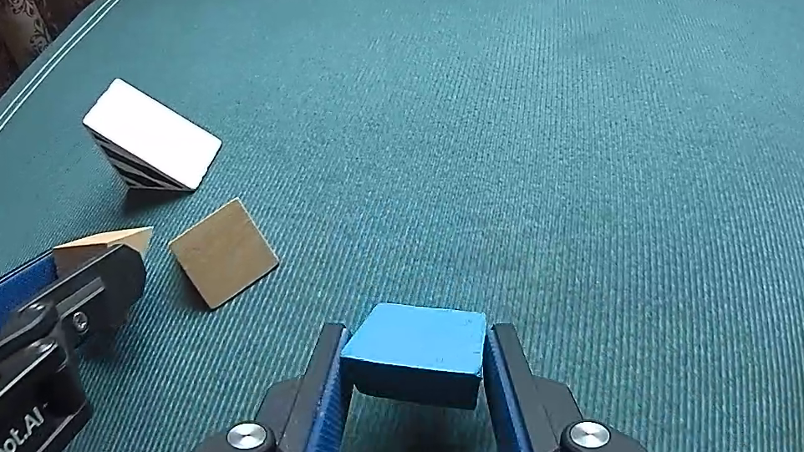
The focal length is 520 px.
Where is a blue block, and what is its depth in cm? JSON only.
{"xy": [416, 352], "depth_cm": 10.9}
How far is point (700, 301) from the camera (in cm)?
14.2
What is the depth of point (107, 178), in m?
0.218
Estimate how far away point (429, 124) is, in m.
0.210
